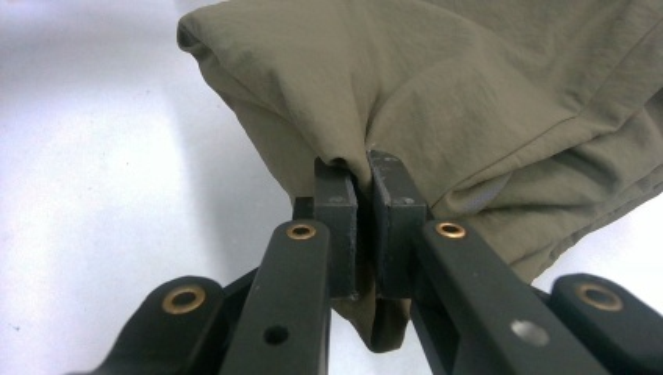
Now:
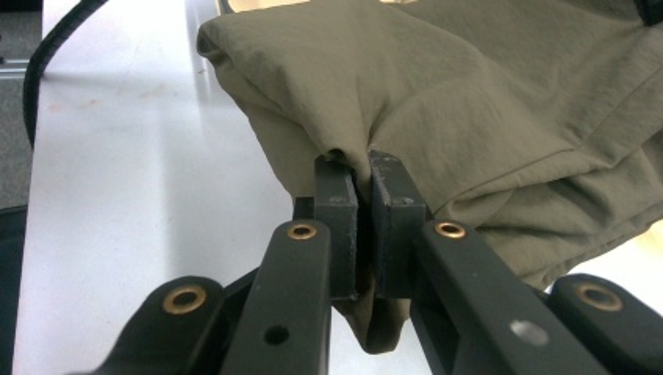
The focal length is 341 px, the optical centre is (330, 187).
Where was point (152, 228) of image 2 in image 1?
[129, 102]
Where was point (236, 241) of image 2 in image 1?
[222, 108]
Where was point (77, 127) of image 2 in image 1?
[38, 15]
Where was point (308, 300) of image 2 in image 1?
on the gripper
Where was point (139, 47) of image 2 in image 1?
out of view
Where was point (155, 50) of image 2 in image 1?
out of view
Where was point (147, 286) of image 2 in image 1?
[128, 154]
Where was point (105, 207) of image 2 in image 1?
[77, 86]
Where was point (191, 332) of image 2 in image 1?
on the gripper
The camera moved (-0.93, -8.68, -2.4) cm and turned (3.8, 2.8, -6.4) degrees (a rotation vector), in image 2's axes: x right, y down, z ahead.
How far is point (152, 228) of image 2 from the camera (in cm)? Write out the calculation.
In image 1: (129, 102)
Lens distortion: small
Without the rotation = (129, 102) rotated by (-3.8, -2.8, 6.4) degrees = (119, 101)
Shift in y = 101 - 228 = -127 px
Pixels from centre = 101 - 187 = -86 px
Depth = (focal length × move down - pixels from centre × move ahead) / shift = (341 × (-8.68) - (-86) × (-2.4)) / (-127) = (-2959.88 - 206.4) / (-127) = -3166.28 / (-127) = 24.9 cm
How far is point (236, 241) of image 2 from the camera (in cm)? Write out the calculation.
In image 1: (222, 108)
Lens distortion: small
Without the rotation = (222, 108) rotated by (-3.8, -2.8, 6.4) degrees = (213, 118)
Shift in y = 118 - 241 = -123 px
Pixels from centre = 118 - 187 = -69 px
Depth = (focal length × move down - pixels from centre × move ahead) / shift = (341 × (-8.68) - (-69) × (-2.4)) / (-123) = (-2959.88 - 165.6) / (-123) = -3125.48 / (-123) = 25.4 cm
